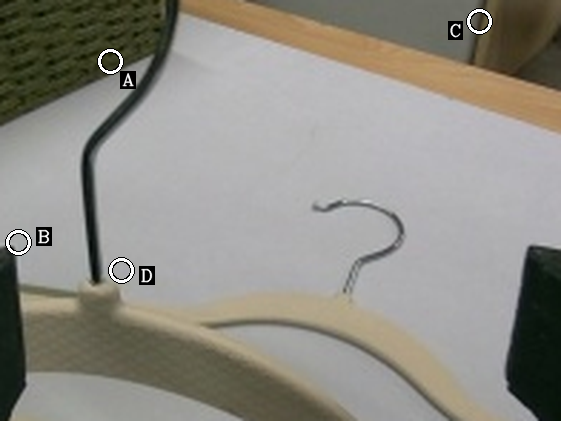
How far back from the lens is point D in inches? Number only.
12.4

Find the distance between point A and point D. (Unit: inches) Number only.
8.9

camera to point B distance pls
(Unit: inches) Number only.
13.0

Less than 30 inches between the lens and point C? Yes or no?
No.

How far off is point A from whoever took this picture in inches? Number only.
18.8

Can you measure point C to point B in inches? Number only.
53.8

